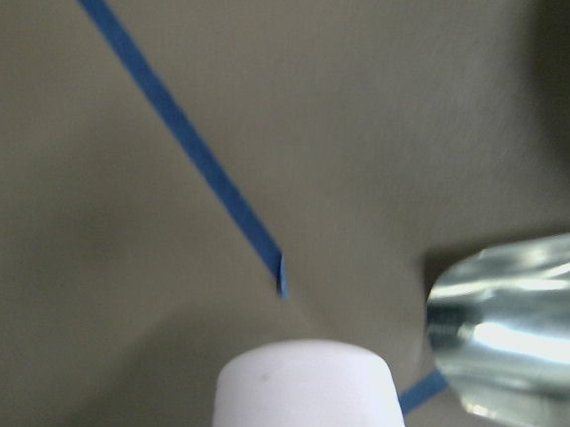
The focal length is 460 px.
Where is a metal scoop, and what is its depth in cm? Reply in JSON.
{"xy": [511, 335], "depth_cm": 19.6}
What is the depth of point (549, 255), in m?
0.198
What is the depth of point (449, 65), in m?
0.192
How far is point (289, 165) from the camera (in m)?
0.199
